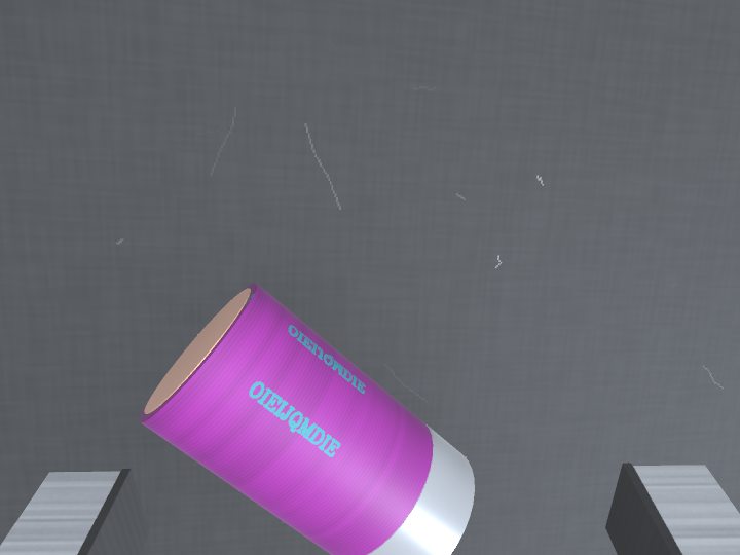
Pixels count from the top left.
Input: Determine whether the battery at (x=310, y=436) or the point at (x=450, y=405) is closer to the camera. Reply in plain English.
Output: The nearer one is the battery at (x=310, y=436).
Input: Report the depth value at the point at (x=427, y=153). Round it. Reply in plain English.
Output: Roughly 12 centimeters from the viewpoint.
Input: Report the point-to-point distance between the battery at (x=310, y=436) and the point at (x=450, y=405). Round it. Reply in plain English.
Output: Straight line: 5 centimeters.
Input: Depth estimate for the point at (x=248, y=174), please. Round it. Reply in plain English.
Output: The depth is 12 centimeters.
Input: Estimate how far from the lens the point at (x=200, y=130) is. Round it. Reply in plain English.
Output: Looks like 11 centimeters.
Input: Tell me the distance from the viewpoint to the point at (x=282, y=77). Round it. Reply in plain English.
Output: Maybe 11 centimeters.
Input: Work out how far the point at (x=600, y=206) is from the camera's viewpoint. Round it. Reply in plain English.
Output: Around 13 centimeters.
